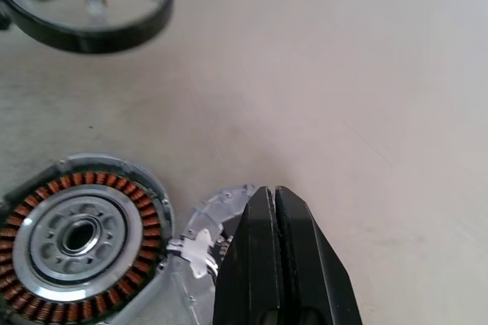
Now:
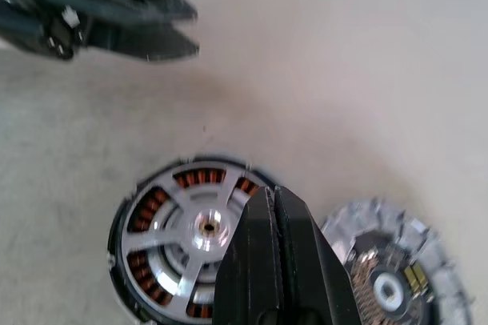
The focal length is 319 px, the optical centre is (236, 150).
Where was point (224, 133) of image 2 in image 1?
[110, 131]
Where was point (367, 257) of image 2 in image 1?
hidden
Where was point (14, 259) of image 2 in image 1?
out of view
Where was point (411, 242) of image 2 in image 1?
hidden
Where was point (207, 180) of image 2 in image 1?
[82, 182]
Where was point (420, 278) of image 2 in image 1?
hidden
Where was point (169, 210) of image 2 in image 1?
[38, 215]
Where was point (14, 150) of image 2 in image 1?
out of view
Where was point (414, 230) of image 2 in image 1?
hidden
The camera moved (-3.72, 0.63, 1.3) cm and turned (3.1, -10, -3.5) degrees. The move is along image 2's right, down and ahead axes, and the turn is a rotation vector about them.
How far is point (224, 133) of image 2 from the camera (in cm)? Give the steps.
In image 1: (110, 131)
Lens distortion: small
With the camera's turn undone = (110, 131) rotated by (-3.1, 10, 3.5) degrees = (172, 143)
Shift in x = 172 - 224 = -52 px
Pixels from centre = 172 - 236 = -64 px
Depth = (focal length * move right - pixels from centre * move ahead) / shift = (319 * (-3.72) - (-64) * 1.3) / (-52) = (-1186.68 - (-83.2)) / (-52) = -1103.48 / (-52) = 21.2 cm
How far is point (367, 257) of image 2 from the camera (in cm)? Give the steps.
In image 1: hidden, so can't triangulate
Estimated depth ≈ 14.9 cm
